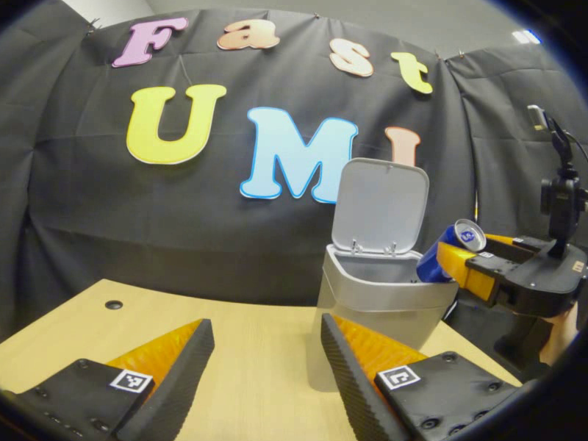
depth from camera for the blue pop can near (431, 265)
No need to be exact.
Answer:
The z-distance from the camera to the blue pop can near (431, 265) is 32 cm.
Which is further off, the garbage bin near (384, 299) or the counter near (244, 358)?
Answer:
From the camera's viewpoint, the farther of the garbage bin near (384, 299) and the counter near (244, 358) is the counter.
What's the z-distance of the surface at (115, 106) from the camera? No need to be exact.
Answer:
From the viewpoint of this photo, the surface at (115, 106) is 57 cm away.
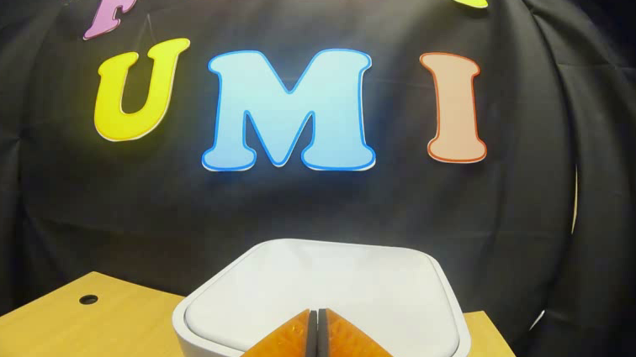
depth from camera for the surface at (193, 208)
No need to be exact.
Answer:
The z-distance from the camera to the surface at (193, 208) is 54 cm.
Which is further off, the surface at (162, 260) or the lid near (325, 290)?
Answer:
From the camera's viewpoint, the farther of the surface at (162, 260) and the lid near (325, 290) is the surface at (162, 260).
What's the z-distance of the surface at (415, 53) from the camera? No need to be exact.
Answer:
From the viewpoint of this photo, the surface at (415, 53) is 52 cm away.
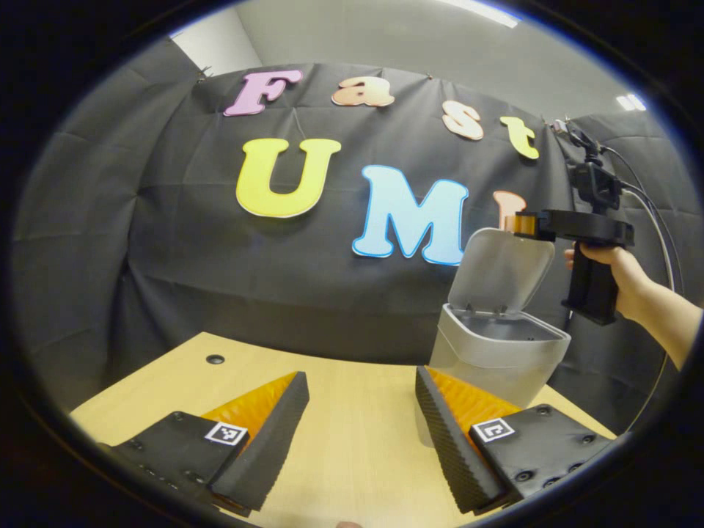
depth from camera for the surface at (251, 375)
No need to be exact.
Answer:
The z-distance from the camera to the surface at (251, 375) is 54 cm.
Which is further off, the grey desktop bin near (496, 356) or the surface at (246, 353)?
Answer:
From the camera's viewpoint, the farther of the grey desktop bin near (496, 356) and the surface at (246, 353) is the surface at (246, 353).
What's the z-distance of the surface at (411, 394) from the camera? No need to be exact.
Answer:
From the viewpoint of this photo, the surface at (411, 394) is 54 cm away.
